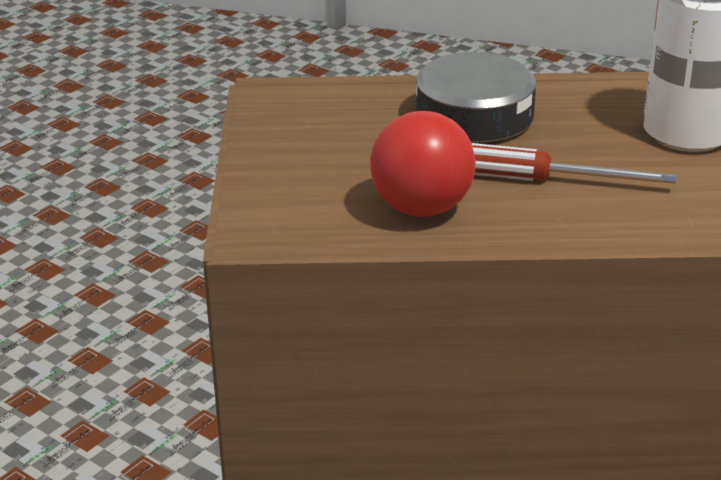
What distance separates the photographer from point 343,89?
1008 mm

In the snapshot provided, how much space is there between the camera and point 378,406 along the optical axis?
2.872 feet

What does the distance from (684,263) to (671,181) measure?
75 millimetres

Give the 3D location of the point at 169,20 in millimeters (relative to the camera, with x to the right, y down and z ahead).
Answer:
(-661, -760, 4621)

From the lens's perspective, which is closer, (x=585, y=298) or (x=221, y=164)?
(x=585, y=298)

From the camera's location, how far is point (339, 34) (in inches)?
177.50

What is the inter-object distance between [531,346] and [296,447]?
17.3 centimetres

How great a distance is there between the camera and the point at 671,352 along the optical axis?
0.854 metres

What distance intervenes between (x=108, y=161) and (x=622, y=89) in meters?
2.944

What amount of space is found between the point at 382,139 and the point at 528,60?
3576 mm

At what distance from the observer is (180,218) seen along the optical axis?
3.541m

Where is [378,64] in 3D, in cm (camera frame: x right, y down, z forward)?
(5.9, -56.6, 431.1)

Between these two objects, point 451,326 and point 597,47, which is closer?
point 451,326

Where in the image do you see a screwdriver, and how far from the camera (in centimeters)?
[542, 166], 87.9 centimeters

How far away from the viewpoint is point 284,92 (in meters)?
1.005

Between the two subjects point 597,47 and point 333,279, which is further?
point 597,47

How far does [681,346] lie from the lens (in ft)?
2.793

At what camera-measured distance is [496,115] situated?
919mm

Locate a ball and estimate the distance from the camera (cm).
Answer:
(422,163), 81.2 cm
